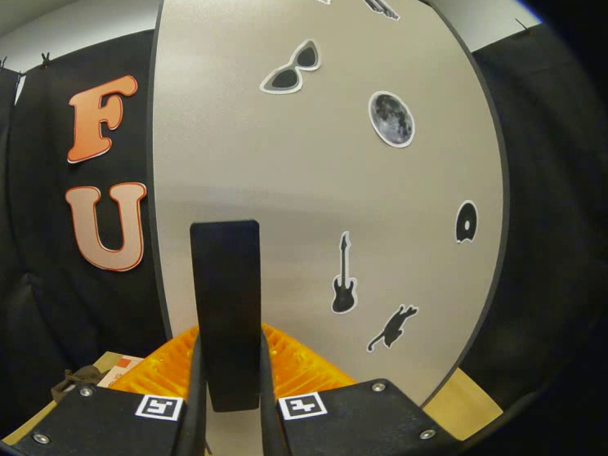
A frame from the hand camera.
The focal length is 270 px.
From where the camera stands, is the point at [92, 207] or the cabinet door at [320, 181] closer?

The cabinet door at [320, 181]

From the camera, how far is the point at [59, 301]? Report lengths in mm.

625mm

Calculate the distance from the point at [355, 212] to the cabinet door at [320, 181]. Report lengths in mm.

35mm

whether the point at [458, 191] is farther from the viewer than the point at [355, 212]
Return a boolean.

True

At what distance from the camera does the point at [273, 218] appear? Report lengths in mm.

163mm

